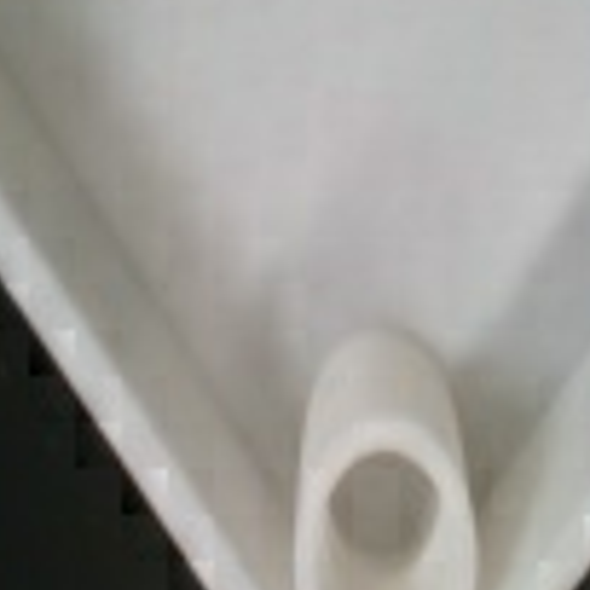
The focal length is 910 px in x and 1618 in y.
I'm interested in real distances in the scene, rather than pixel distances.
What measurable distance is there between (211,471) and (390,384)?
0.114ft

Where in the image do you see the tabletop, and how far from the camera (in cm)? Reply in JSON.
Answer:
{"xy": [297, 159], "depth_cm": 17.5}

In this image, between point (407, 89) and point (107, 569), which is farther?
point (107, 569)

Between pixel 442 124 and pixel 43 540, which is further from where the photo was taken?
pixel 43 540

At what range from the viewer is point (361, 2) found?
169 millimetres

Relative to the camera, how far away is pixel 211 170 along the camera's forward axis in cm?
17.7

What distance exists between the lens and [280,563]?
0.176 meters

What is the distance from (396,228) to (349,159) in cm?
1.2

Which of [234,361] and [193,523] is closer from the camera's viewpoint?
[193,523]

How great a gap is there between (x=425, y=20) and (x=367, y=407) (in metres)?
0.042

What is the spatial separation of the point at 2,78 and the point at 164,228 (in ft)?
0.111

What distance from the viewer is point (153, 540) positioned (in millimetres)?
193

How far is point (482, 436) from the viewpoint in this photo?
183mm

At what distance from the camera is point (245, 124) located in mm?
174

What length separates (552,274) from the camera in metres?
0.177

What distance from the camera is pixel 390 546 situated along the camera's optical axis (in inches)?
7.41

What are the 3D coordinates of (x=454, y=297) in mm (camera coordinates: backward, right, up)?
(-179, 31, 0)

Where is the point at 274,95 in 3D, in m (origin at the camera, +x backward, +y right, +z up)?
(-0.173, -0.004, 0.021)
